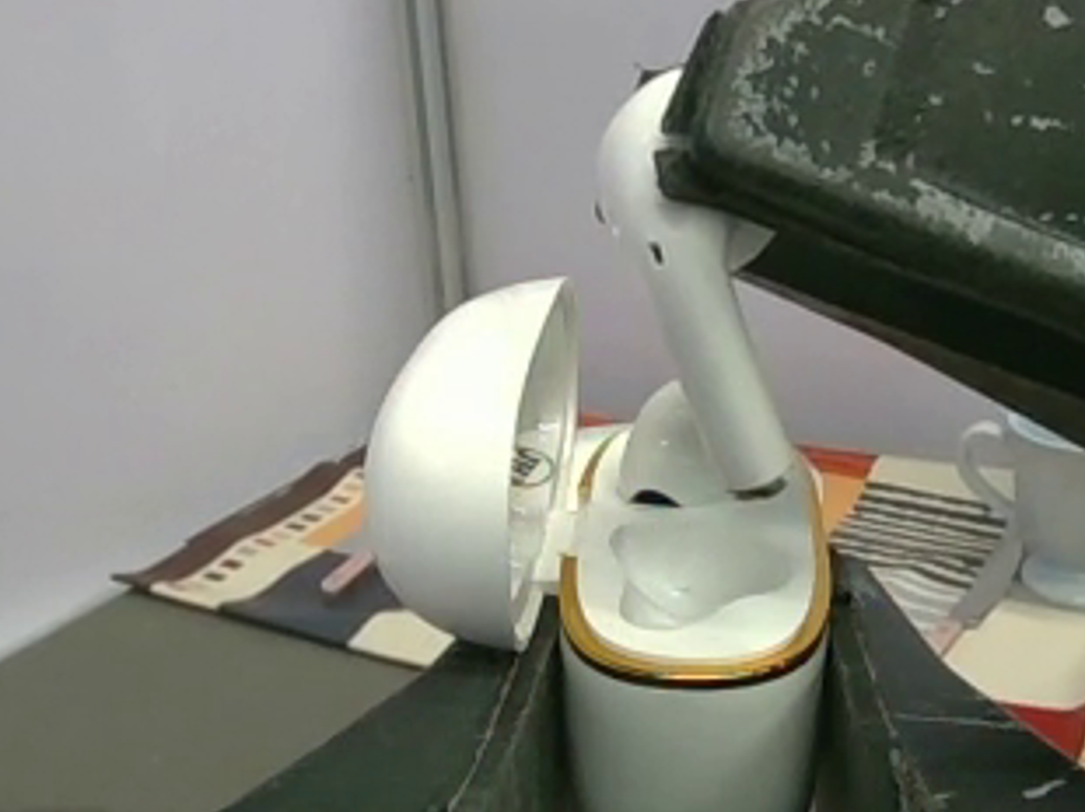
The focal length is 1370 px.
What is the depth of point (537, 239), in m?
1.01
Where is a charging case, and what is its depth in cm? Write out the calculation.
Position in the image: (694, 607)
Opposite edges: (442, 319), (808, 806)
Apparent size = sqrt((808 - 442)^2 + (806 - 319)^2) = 609 px
Actual size ≈ 5.3 cm
Distance from the camera = focal length * actual size / apparent size = 1370 * 5.3 / 609 = 11.9 cm
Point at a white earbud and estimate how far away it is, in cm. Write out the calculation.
Position in the image: (687, 246)
Opposite edges: (629, 101), (794, 469)
Apparent size = sqrt((794 - 629)^2 + (469 - 101)^2) = 403 px
Actual size ≈ 3.0 cm
Distance from the camera = focal length * actual size / apparent size = 1370 * 3.0 / 403 = 10.2 cm
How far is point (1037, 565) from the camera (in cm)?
74.4
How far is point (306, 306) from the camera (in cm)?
93.6
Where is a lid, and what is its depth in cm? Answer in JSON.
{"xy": [470, 456], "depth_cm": 10.8}
